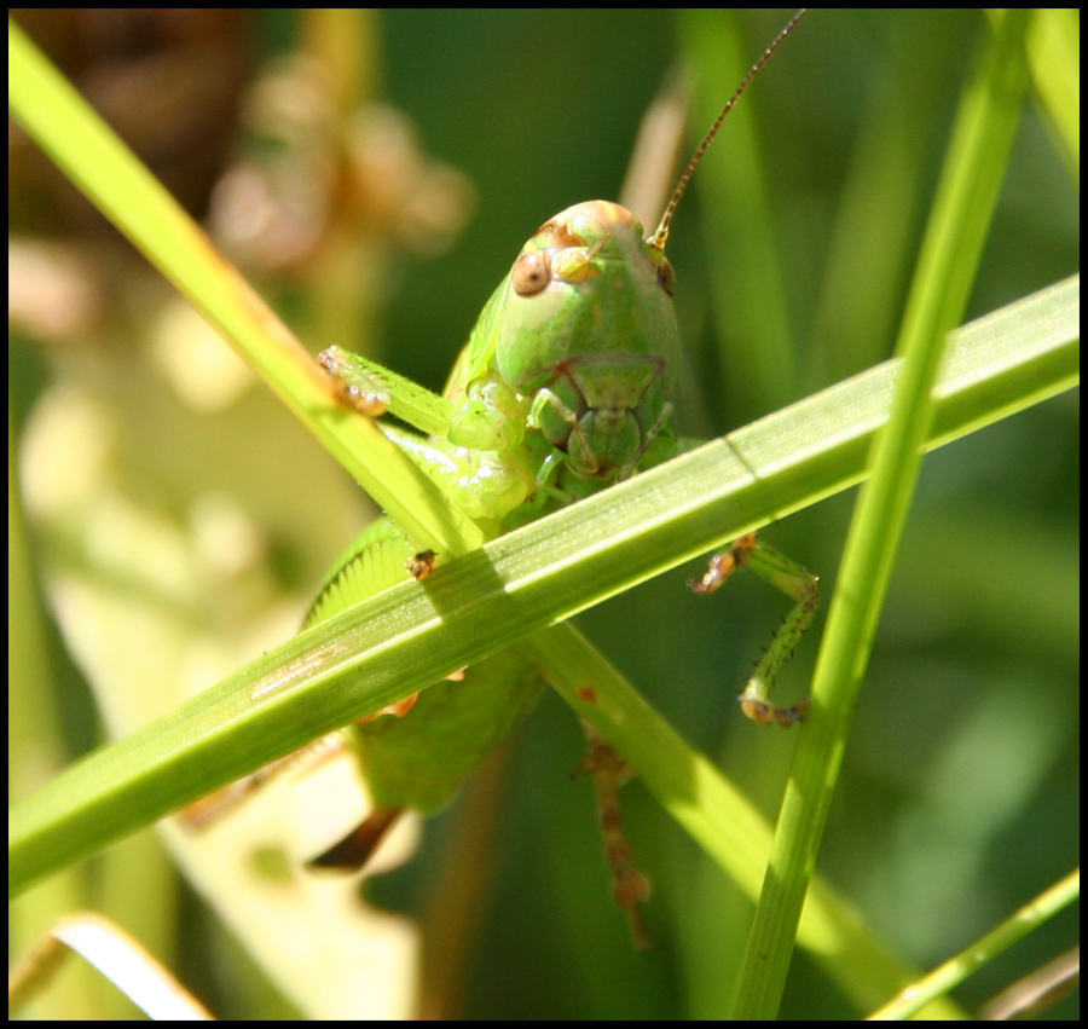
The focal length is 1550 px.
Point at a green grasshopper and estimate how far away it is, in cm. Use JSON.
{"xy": [537, 460], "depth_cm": 4.1}
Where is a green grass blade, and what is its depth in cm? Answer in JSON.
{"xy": [531, 584], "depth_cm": 3.2}
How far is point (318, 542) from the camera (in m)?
0.054
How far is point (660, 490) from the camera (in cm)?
3.2
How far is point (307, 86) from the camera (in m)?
0.058
